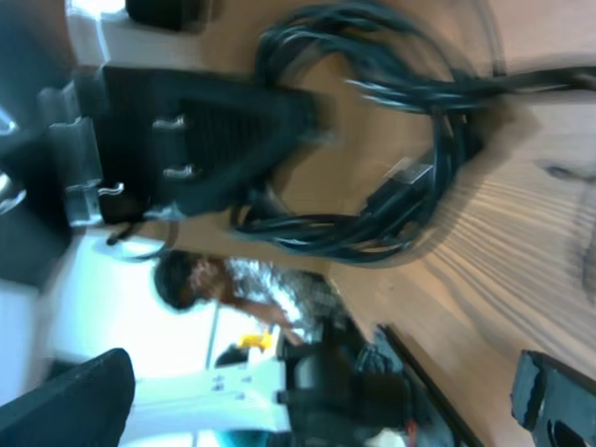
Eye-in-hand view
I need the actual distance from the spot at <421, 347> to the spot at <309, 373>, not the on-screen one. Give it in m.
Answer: It's about 0.162m.
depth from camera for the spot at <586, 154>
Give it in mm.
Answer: 293mm, roughly.
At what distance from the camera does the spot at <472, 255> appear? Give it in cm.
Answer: Close to 41.5cm.
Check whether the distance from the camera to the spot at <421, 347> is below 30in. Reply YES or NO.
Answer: YES
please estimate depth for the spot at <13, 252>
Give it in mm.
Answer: I'd estimate 253mm.
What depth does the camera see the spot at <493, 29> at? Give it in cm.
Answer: The camera is 45.0cm from the spot at <493, 29>.
